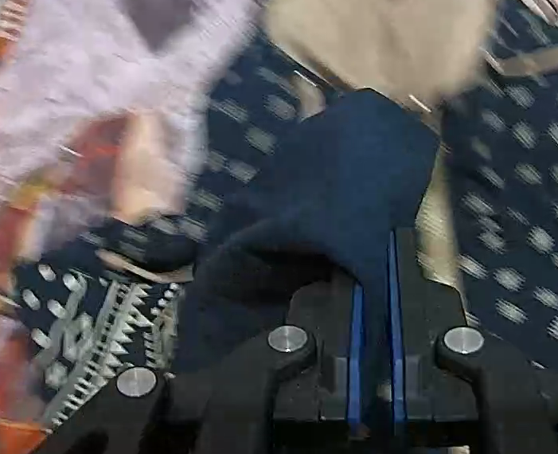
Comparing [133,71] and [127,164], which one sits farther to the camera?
[133,71]

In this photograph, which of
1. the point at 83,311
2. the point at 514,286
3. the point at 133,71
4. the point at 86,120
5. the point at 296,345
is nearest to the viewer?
the point at 296,345

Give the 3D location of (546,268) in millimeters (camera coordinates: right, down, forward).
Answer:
(148, 29, 248)

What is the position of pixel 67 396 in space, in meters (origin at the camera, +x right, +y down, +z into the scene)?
(-0.123, 0.101, 0.252)

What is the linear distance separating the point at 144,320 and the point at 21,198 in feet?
0.46

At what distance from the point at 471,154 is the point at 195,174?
162 mm

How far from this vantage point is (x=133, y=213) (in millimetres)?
324

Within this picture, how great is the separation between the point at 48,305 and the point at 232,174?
145mm

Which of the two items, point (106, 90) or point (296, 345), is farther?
point (106, 90)

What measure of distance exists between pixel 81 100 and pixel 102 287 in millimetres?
190

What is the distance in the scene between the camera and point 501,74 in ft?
0.87

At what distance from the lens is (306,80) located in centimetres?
28.9

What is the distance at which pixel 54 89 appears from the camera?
0.40m

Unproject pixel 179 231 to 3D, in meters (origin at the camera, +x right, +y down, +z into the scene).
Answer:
(-0.057, 0.004, 0.279)

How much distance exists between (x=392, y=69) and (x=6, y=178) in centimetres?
29.5

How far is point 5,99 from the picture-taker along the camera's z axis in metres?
0.38

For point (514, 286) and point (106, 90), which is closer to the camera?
point (514, 286)

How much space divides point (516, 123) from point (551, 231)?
0.07m

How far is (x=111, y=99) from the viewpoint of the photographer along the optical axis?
40.6cm

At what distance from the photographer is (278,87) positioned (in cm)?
29.5

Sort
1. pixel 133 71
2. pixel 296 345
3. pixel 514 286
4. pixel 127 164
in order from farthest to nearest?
pixel 133 71
pixel 127 164
pixel 514 286
pixel 296 345

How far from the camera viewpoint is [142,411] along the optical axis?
71mm

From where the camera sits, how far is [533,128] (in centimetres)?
25.9
